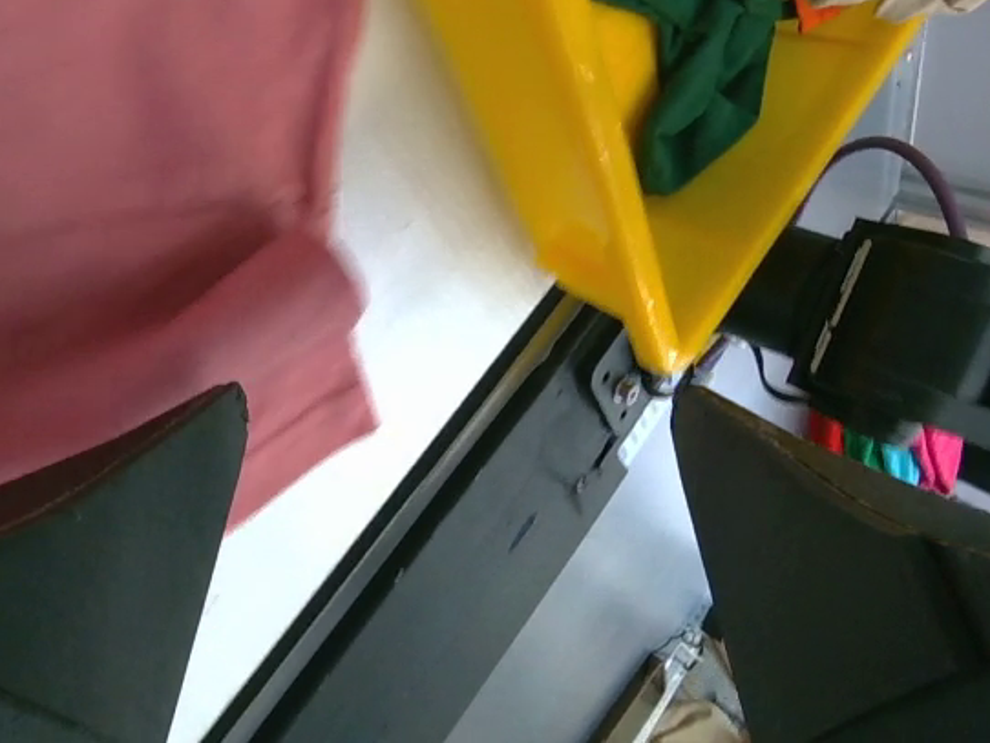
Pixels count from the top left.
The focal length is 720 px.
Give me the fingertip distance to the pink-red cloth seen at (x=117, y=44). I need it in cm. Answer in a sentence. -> The gap from the gripper tips to the pink-red cloth seen at (x=117, y=44) is around 10.0 cm.
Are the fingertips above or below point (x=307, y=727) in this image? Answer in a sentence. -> In the image, the fingertips are above point (x=307, y=727).
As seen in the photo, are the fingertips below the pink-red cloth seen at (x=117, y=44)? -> Yes.
